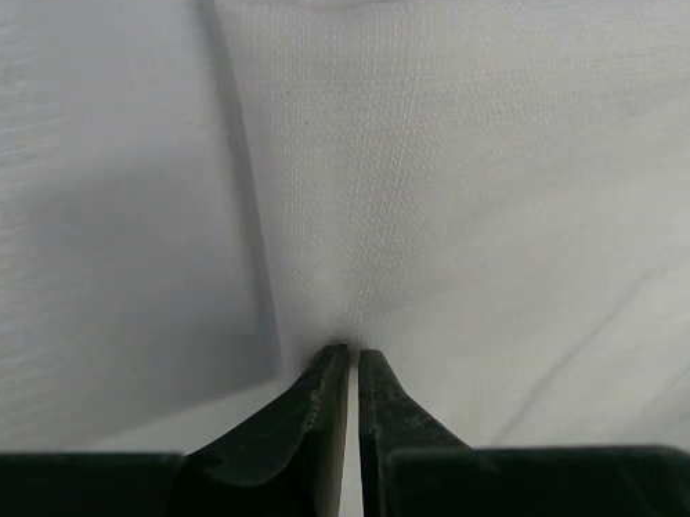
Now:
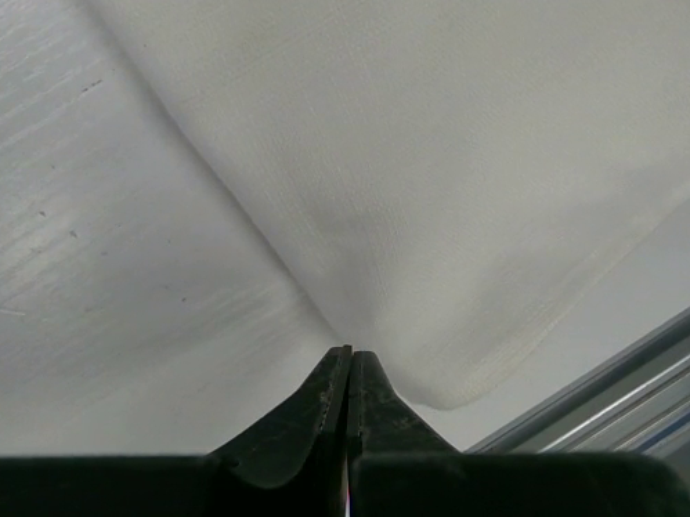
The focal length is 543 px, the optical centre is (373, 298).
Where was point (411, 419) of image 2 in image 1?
on the gripper
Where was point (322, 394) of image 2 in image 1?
on the gripper
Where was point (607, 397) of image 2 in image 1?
out of view
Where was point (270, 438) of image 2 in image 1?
on the gripper
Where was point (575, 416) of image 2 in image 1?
out of view
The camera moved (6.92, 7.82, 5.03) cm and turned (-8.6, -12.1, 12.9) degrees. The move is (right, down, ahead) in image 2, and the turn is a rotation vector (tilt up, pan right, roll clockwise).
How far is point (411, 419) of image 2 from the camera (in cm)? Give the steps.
Match in image 1: it moves with the camera, so can't triangulate
Depth by eye ≈ 9.2 cm
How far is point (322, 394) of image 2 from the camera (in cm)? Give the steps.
Match in image 1: it moves with the camera, so can't triangulate
Depth by eye ≈ 10.5 cm
